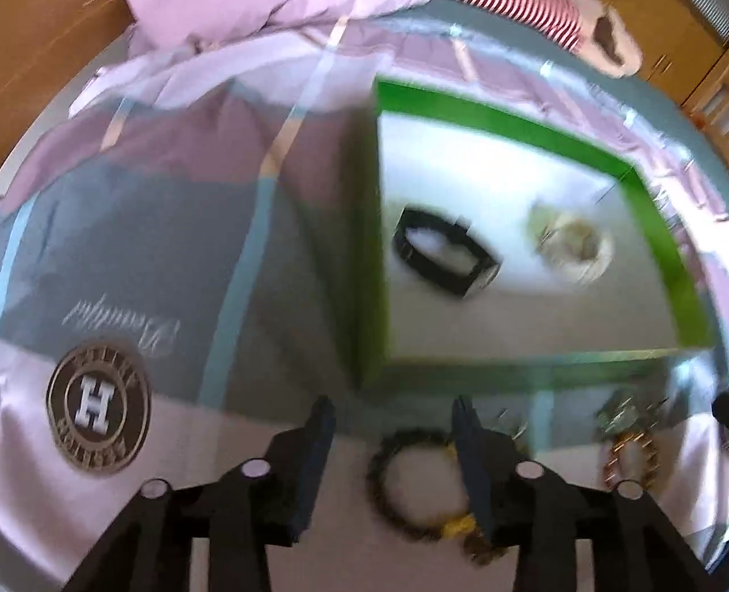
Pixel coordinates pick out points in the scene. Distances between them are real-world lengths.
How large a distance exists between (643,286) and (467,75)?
35.0 centimetres

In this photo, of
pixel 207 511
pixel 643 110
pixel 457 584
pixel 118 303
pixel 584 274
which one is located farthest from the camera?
pixel 643 110

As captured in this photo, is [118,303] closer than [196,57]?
Yes

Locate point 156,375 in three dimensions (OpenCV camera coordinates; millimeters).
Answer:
(-119, 43, 169)

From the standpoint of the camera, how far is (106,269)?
19.0 cm

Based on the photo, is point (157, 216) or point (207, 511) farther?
point (157, 216)

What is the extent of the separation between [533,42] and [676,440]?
2.822ft

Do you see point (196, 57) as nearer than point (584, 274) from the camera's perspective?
No

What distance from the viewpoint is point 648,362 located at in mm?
165

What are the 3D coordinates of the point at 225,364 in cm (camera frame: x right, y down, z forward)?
(-7.7, 3.7, 18.0)

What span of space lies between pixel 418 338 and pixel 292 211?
11.8cm

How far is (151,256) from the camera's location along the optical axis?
200 millimetres

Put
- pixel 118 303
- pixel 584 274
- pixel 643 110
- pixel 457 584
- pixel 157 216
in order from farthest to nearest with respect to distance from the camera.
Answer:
pixel 643 110 → pixel 584 274 → pixel 157 216 → pixel 118 303 → pixel 457 584

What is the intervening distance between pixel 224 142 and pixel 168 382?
191 millimetres

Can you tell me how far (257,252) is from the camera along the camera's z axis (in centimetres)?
21.4

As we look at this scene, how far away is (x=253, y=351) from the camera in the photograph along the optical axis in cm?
18.7

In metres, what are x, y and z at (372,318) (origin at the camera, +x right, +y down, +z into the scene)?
(0.003, 0.010, 0.156)

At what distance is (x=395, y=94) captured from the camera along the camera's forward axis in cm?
22.6

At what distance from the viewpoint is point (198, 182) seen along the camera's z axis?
23.1 centimetres

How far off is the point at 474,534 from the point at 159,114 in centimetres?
39.7

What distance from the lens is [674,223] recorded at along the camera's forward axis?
0.331 meters

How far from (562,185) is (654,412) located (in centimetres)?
23.6

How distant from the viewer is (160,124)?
225 millimetres
